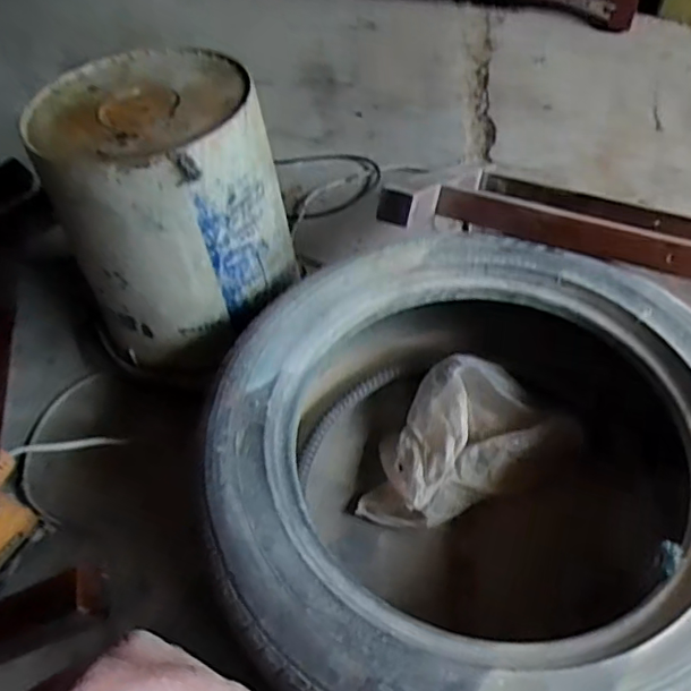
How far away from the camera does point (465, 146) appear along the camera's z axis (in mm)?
1227

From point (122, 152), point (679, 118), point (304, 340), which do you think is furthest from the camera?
point (679, 118)

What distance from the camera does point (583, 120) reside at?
4.071 ft

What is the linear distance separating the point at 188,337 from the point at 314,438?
0.204 metres

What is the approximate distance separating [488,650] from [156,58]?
2.395 ft

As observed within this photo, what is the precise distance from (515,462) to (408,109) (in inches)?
31.86

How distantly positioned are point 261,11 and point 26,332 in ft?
3.299

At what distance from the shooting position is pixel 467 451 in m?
0.780

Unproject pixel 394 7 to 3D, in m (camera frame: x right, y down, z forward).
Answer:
(0.114, -0.782, 1.507)

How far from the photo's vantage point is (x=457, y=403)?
79.4 cm

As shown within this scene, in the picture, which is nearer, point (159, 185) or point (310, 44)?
point (159, 185)

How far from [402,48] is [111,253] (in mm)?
974

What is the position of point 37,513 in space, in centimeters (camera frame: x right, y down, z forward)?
(-37.4, 20.4, 79.2)

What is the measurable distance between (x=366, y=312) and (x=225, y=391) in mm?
191

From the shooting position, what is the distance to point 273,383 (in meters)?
0.689

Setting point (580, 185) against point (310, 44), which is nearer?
point (580, 185)

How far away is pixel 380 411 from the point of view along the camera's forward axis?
870 millimetres

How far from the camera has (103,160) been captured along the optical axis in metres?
0.651

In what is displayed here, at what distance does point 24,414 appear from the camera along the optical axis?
841 mm

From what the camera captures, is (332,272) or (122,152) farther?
(332,272)

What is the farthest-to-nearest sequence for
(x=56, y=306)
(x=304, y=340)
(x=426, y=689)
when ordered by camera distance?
(x=56, y=306), (x=304, y=340), (x=426, y=689)

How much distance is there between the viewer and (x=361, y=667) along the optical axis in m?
0.512

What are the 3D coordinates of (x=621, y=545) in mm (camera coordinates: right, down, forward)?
(313, 227, 739)
